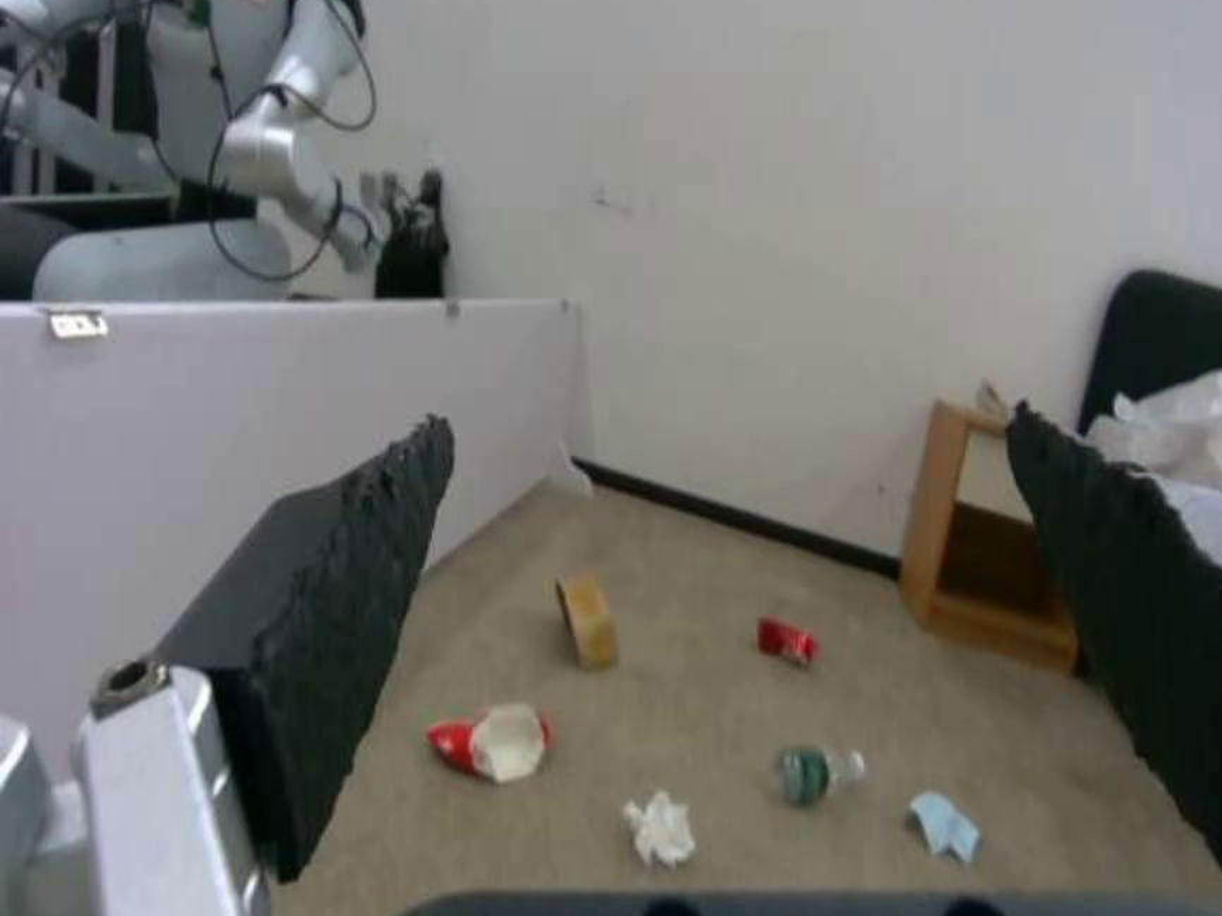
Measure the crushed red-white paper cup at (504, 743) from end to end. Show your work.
Real span ≈ 14.2 cm
Edge pixels: (445, 761), (549, 730)
Apparent span = √((549 - 445)² + (761 - 730)²) = 109 px
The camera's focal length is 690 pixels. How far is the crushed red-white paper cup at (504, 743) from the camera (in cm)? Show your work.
Depth = focal length · real span / apparent span = 690 · 14.2 / 109 = 89.9 cm
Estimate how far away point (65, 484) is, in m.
0.59
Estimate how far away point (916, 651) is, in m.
1.66
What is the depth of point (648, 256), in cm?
205.1
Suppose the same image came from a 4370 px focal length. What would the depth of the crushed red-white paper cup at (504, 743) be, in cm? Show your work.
Depth = focal length · real span / apparent span = 4370 · 14.2 / 109 = 569.3 cm
